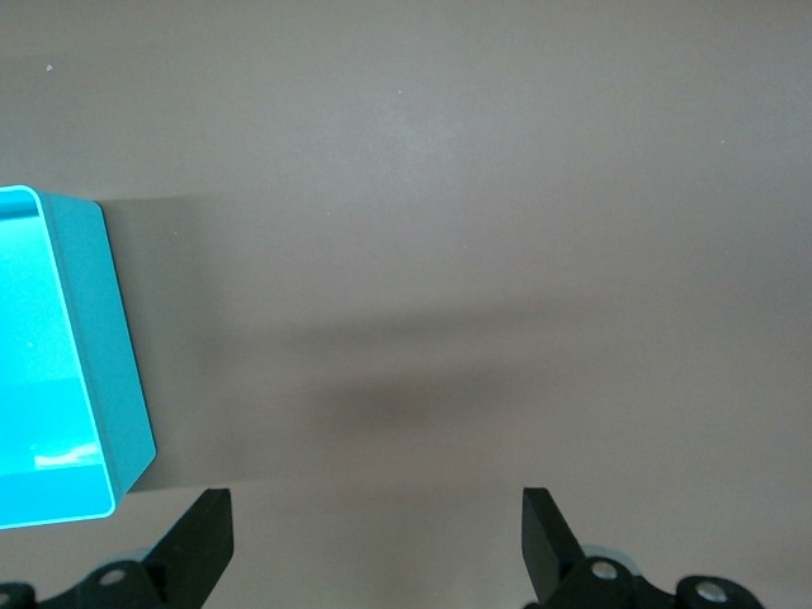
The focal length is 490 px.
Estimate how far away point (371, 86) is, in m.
0.500
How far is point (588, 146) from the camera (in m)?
0.512
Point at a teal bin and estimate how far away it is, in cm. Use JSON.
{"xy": [78, 444], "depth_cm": 57.8}
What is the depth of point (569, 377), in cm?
56.1
